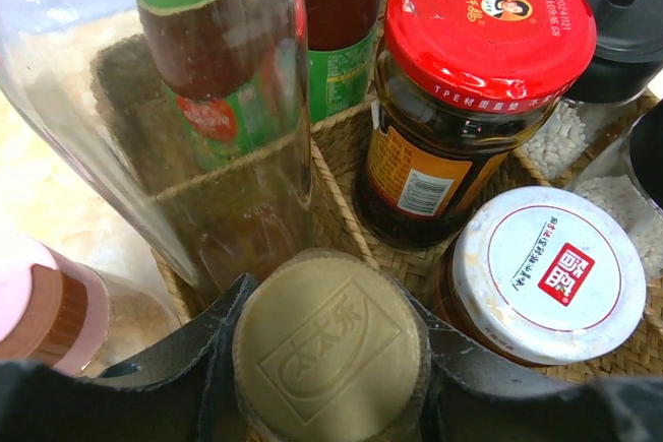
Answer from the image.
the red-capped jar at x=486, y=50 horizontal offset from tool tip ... 0.050 meters right.
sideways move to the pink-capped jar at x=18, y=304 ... 0.090 meters left.
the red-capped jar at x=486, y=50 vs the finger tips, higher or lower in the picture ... Higher.
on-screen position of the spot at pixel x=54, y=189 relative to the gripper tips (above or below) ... Above.
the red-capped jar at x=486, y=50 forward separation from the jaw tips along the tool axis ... 0.043 meters.
